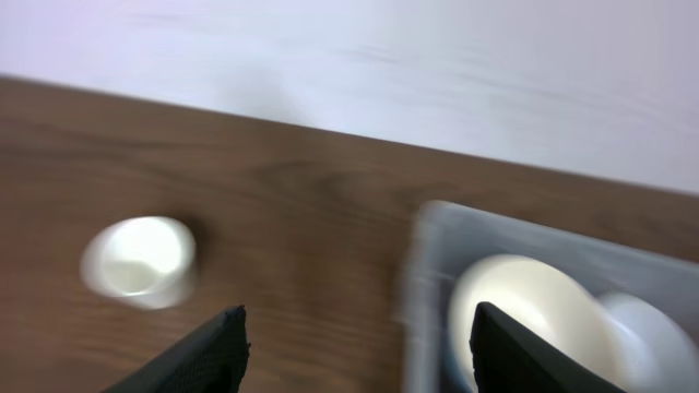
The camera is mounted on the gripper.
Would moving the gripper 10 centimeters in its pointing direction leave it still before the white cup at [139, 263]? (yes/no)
yes
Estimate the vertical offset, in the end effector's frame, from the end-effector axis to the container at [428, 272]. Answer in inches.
The gripper's vertical error to the container at [428, 272], expressed in its own frame, is 4.9 inches down.
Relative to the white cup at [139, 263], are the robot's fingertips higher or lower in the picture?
In the picture, the robot's fingertips appear lower than the white cup at [139, 263].
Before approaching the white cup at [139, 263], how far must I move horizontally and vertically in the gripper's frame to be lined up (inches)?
The sideways and vertical offset from the gripper's axis to the white cup at [139, 263] is 8.1 inches left and 5.3 inches down.
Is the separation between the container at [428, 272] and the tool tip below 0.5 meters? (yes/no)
yes
